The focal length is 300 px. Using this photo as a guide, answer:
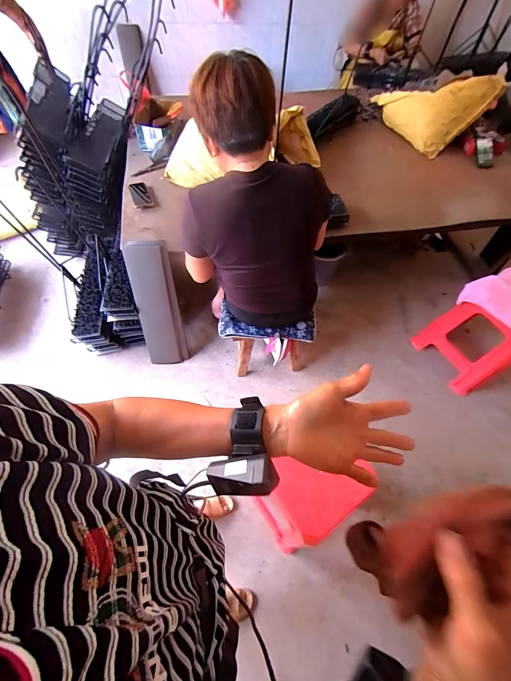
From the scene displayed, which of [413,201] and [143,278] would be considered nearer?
[143,278]

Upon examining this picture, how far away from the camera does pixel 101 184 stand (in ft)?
4.50

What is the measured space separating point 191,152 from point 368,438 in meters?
1.34

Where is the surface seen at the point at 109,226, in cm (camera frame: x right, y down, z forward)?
(-72.9, -56.6, 150.9)

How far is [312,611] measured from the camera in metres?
1.01

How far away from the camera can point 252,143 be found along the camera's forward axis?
0.73 metres

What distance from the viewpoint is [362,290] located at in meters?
1.74

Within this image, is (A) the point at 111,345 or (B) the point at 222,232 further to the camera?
(A) the point at 111,345

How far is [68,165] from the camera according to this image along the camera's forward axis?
1.29 m

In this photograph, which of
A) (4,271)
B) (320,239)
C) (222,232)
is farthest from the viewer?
(4,271)

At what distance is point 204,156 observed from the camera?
1240 millimetres

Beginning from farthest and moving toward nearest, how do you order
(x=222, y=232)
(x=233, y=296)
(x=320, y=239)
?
(x=320, y=239) > (x=233, y=296) > (x=222, y=232)

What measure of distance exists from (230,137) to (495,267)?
5.492 feet

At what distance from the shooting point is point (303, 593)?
1052 millimetres

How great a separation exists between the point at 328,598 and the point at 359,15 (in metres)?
3.17

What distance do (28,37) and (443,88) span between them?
1918 mm

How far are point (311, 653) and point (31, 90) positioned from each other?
2507mm

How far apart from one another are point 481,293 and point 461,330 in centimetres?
47.7

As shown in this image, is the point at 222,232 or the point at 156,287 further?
the point at 156,287

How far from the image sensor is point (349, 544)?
307 mm

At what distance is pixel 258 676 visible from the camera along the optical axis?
917mm

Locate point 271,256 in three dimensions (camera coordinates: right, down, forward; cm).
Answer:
(4.5, -24.2, 86.8)

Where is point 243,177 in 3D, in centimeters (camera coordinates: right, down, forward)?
(-3.0, -40.0, 74.4)
